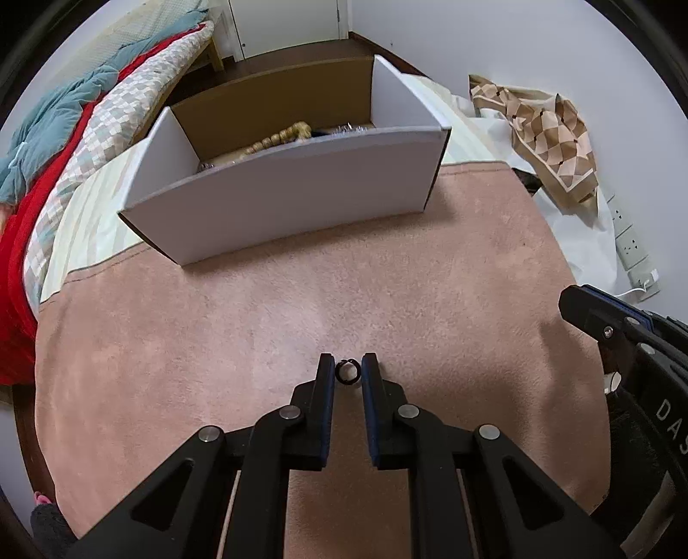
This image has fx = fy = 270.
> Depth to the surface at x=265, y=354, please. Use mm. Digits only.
140
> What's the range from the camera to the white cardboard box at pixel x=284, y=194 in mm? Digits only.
129
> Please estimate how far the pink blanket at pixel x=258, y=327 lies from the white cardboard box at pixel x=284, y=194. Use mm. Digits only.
76
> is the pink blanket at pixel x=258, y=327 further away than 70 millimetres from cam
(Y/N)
Y
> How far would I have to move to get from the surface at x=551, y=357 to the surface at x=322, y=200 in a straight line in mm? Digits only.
176
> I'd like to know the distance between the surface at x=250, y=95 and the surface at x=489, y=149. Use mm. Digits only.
219
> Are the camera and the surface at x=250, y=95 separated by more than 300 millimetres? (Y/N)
N
